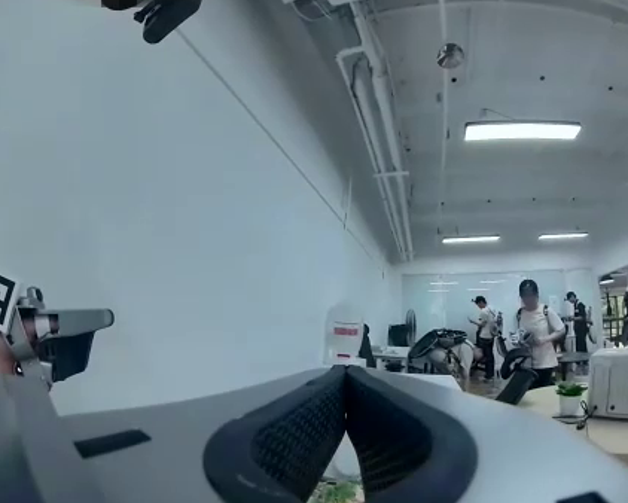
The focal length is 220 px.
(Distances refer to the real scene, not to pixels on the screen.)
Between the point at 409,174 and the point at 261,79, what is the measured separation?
3247 millimetres

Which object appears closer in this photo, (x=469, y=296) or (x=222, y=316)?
(x=222, y=316)

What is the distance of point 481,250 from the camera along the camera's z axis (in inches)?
169.90

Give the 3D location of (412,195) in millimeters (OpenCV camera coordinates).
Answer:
(2008, -1163, 4255)

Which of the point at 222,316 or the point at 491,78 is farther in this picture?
the point at 491,78

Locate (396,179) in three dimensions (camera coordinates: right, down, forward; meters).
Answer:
(0.970, -0.872, 2.497)

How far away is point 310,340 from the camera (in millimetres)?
1582

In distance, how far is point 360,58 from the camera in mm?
1463

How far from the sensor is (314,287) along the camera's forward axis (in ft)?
5.57

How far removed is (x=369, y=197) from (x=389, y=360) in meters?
2.47

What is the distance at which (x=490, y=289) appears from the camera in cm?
404.9

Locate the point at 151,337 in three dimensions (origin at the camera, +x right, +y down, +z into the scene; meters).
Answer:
(-0.532, 0.269, 0.635)

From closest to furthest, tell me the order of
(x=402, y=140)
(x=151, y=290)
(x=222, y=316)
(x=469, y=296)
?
(x=151, y=290) → (x=222, y=316) → (x=402, y=140) → (x=469, y=296)

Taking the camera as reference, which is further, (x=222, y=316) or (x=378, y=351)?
(x=378, y=351)

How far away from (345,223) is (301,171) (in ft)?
3.18

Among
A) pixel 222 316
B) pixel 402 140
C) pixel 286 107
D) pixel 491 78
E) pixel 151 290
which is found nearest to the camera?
pixel 151 290

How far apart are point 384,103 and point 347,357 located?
2075 mm

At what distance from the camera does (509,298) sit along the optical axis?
379.4cm

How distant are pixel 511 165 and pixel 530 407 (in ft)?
12.44

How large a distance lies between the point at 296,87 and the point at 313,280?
1.50 m

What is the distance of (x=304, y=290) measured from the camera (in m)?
1.56

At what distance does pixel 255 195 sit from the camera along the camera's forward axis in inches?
45.15

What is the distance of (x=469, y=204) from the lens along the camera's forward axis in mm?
4192
